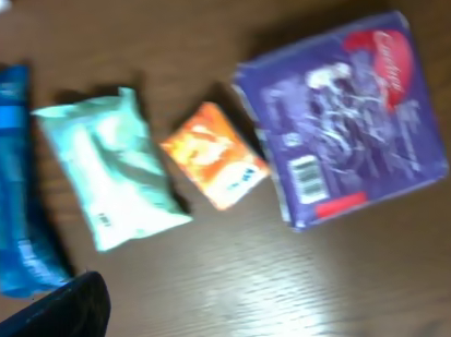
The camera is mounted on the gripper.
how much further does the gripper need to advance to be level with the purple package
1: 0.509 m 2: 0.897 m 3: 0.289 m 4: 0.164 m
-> 4
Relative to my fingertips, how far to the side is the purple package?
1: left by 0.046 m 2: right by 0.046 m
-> 2
